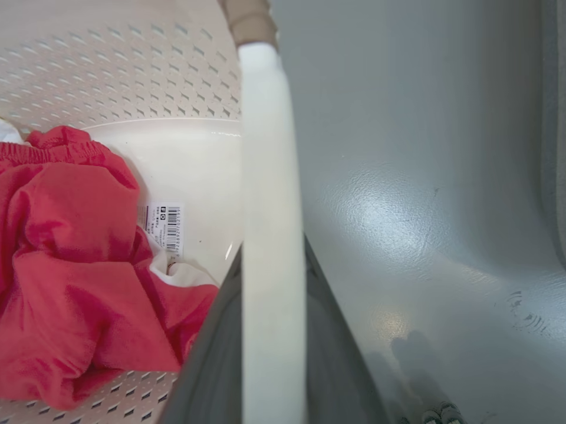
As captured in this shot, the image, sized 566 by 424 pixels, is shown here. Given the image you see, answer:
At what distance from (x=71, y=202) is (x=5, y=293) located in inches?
2.38

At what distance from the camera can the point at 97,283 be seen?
14.8 centimetres

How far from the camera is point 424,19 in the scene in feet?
0.679

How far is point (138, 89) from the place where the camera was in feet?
0.587

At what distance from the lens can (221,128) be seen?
21.6 cm

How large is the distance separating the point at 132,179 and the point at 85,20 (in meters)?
0.109

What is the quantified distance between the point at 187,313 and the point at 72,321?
0.064 meters

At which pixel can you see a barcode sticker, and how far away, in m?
(166, 227), 0.222 m

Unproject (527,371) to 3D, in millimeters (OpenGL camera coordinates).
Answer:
(154, -100, -186)

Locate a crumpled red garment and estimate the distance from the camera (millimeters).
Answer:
[38,259], 138 millimeters

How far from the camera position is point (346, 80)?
21.4cm

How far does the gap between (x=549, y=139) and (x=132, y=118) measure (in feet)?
0.936

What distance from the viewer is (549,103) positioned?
0.189m

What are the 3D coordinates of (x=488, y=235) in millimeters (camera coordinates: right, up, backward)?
(132, -16, -194)

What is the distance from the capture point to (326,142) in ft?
0.701

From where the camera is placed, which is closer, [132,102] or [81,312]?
[81,312]

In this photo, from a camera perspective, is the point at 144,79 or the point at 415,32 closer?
the point at 144,79

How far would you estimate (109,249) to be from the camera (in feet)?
0.563

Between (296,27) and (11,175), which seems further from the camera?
(296,27)
